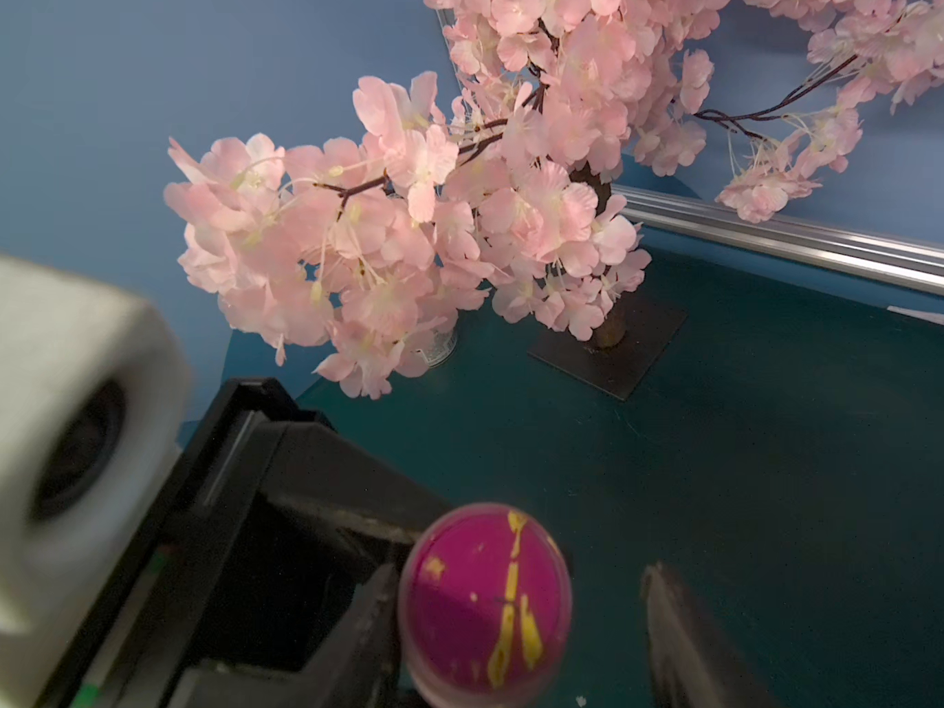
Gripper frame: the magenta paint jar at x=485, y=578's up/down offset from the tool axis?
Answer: 1.2 cm up
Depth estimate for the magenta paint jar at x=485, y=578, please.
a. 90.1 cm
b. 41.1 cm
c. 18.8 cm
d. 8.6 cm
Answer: d.
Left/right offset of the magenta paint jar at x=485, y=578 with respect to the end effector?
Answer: 0.6 cm left
